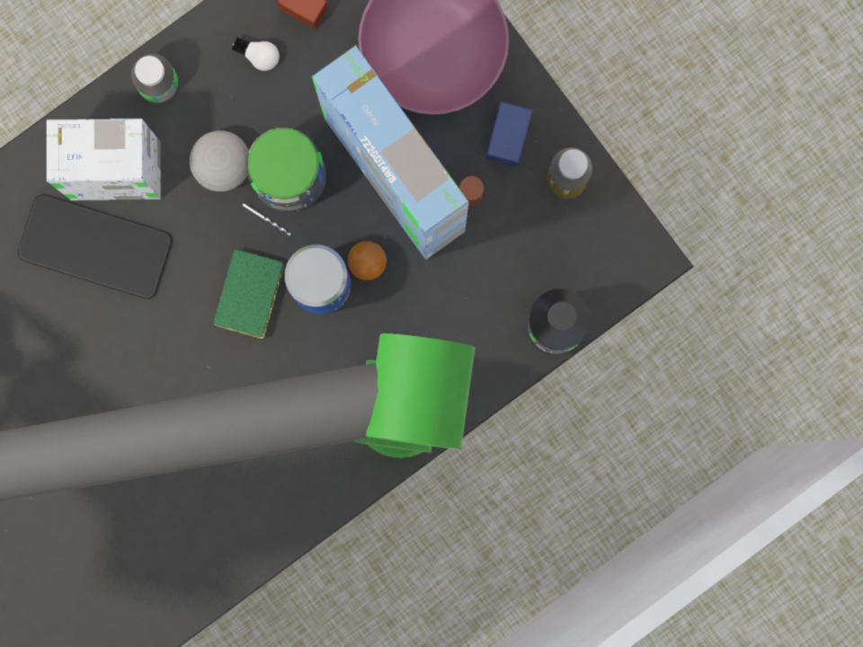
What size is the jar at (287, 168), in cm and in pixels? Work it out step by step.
Real size ~ 7.9 cm
Endpoints: (252, 187), (319, 153)
Size in the image = sqrt((319 - 252)**2 + (187 - 153)**2) = 75 px
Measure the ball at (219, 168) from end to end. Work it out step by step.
Real size ~ 6.5 cm
Endpoints: (219, 131), (219, 190)
Size in the image = 190 - 131 = 59 px
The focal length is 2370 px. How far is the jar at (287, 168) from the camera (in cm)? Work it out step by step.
Distance = focal length * real size / size in the image = 2370 * 7.9 / 75 = 249.6 cm
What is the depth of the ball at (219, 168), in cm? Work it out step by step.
Distance = focal length * real size / size in the image = 2370 * 6.5 / 59 = 261.1 cm
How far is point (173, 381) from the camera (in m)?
2.625
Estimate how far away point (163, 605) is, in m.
2.609
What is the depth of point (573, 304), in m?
2.506
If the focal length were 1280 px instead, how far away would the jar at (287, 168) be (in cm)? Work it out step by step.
Distance = focal length * real size / size in the image = 1280 * 7.9 / 75 = 134.8 cm
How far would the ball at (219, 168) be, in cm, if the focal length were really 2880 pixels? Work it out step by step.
Distance = focal length * real size / size in the image = 2880 * 6.5 / 59 = 317.3 cm
